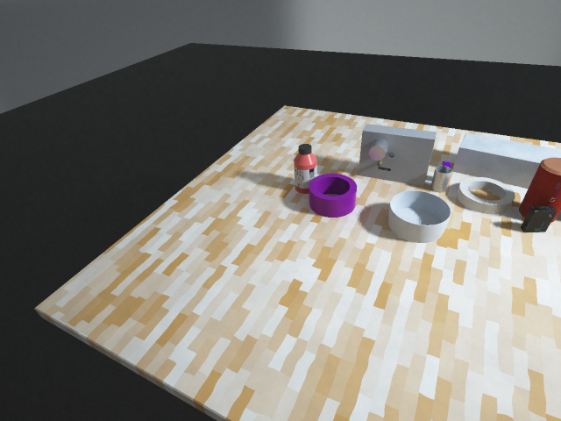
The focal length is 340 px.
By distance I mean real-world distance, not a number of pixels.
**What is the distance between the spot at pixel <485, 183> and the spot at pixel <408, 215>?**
22 centimeters

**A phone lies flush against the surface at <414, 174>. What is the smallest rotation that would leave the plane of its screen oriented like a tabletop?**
90°

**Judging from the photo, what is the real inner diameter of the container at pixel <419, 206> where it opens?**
11 centimeters

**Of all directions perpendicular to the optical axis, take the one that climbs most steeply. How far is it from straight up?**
38°

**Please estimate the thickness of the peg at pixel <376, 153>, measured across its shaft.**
4 centimeters

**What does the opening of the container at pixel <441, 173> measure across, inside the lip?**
3 centimeters

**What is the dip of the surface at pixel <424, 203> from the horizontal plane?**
85°

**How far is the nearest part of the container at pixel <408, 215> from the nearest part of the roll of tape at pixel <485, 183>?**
8 centimeters

